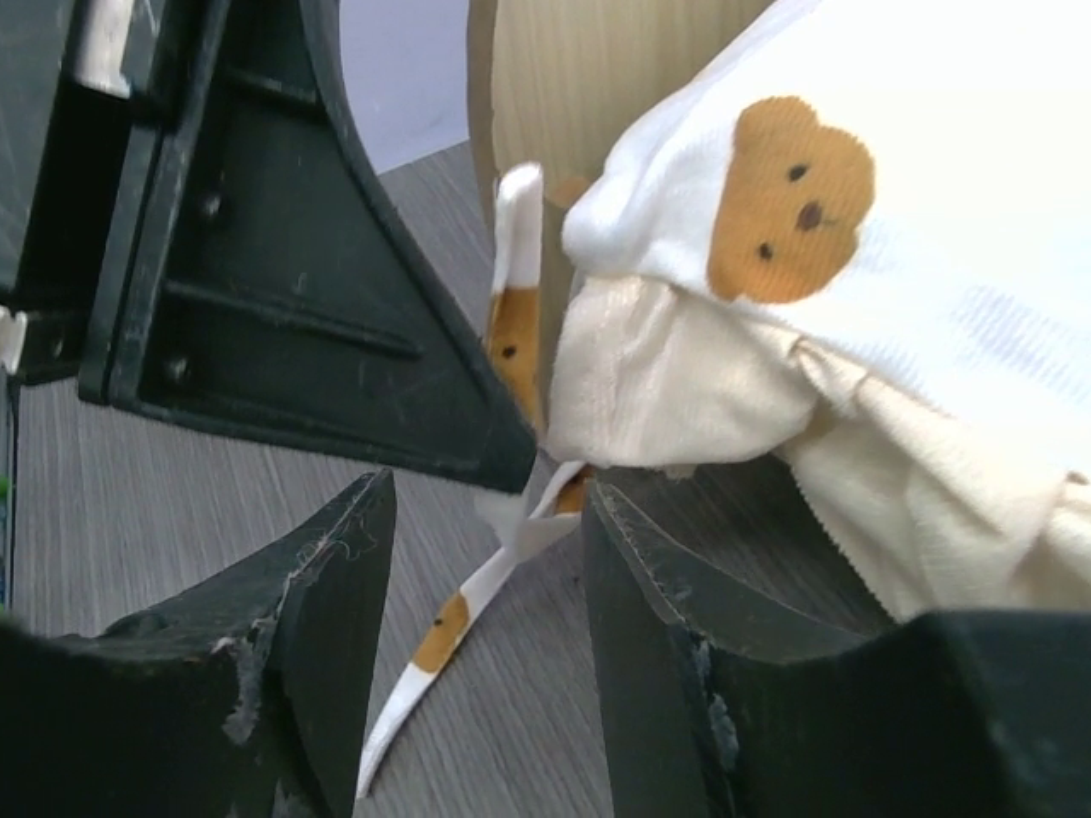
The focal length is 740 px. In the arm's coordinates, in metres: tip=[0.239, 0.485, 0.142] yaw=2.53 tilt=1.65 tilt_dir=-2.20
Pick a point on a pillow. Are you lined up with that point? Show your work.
Pillow: at (894, 229)
Going straight down, the gripper lands at: (550, 728)
Gap right in the image ≈ 0.078 m
Gap up in the image ≈ 0.018 m
Image right, in the arm's axes = (cos(yaw), sin(yaw)) = (cos(2.53), sin(2.53)) = (-0.819, 0.574)
Image up, in the arm's axes = (-sin(yaw), cos(yaw)) = (-0.574, -0.819)
Move = gap right × image right + gap up × image up = 0.078 × (-0.819, 0.574) + 0.018 × (-0.574, -0.819) = (-0.074, 0.030) m
Target = tip + move = (0.239, 0.485) + (-0.074, 0.030) = (0.165, 0.515) m
Distance to move = √((-0.074)² + 0.030²) = 0.080 m
Lined up (within 0.02 m)? 0.080 ≥ 0.02, so no
